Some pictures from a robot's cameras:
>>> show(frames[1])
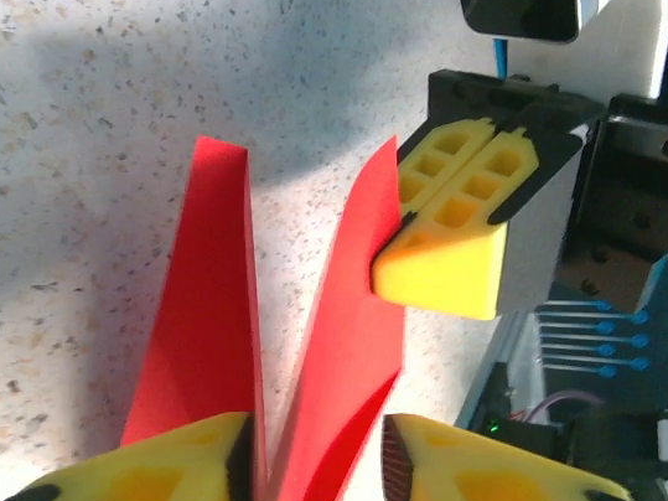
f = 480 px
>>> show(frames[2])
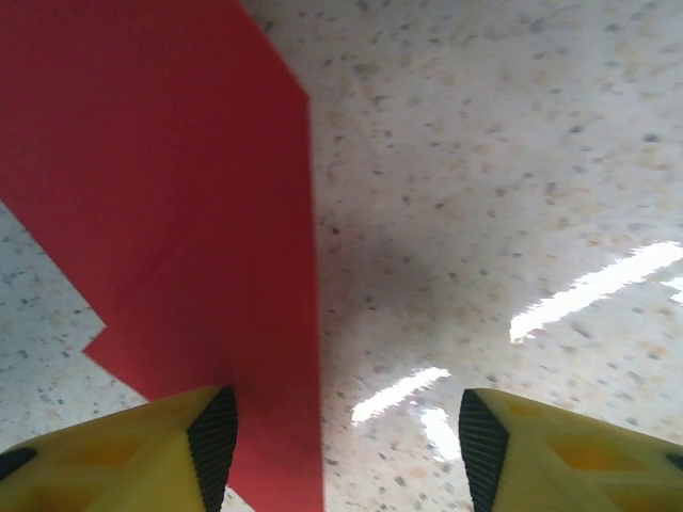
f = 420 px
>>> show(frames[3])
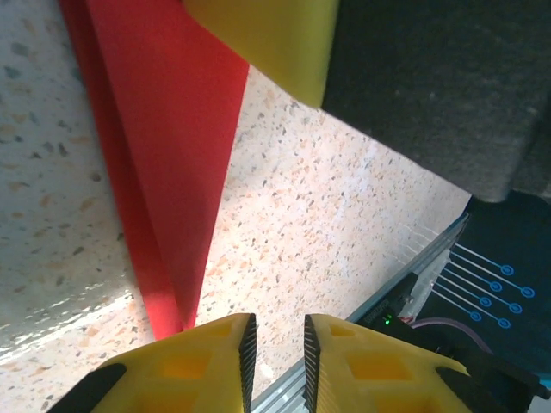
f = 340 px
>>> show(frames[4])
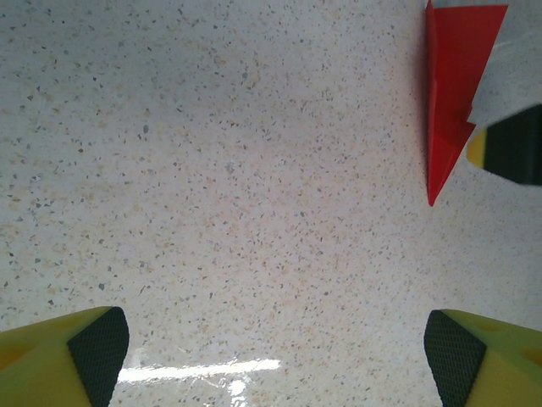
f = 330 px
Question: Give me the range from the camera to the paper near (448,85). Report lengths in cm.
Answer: 33.4

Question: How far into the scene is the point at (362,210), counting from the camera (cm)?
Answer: 30.6

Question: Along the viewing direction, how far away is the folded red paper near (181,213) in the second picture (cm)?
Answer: 12.7

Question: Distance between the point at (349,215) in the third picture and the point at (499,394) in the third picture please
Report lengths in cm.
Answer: 21.7

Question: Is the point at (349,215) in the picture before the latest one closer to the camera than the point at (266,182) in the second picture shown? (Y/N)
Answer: N

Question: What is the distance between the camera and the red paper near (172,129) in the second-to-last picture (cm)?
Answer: 7.9

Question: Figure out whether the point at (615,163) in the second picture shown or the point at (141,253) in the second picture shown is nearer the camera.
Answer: point at (615,163) in the second picture shown

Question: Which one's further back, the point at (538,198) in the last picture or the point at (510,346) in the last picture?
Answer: point at (538,198) in the last picture

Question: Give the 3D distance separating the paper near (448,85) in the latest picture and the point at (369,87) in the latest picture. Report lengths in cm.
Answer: 9.4

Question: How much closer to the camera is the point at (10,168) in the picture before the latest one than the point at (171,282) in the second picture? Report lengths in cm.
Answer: 7.0

